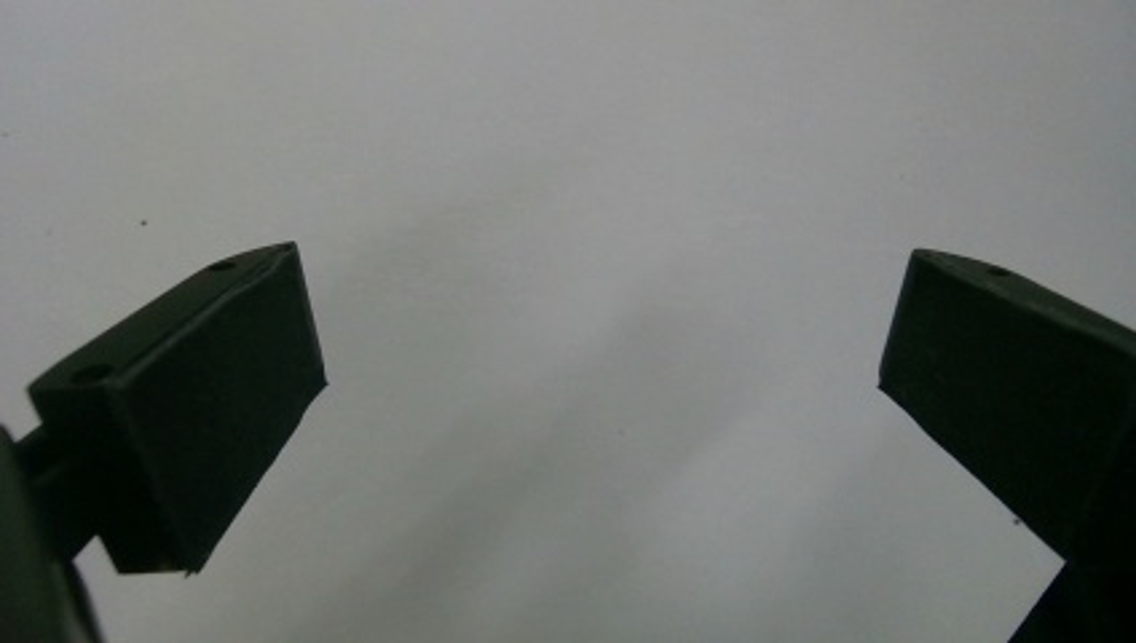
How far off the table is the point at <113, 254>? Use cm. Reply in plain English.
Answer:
It's 0.0cm up.
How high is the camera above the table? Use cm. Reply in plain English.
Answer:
It's 15.6cm up.
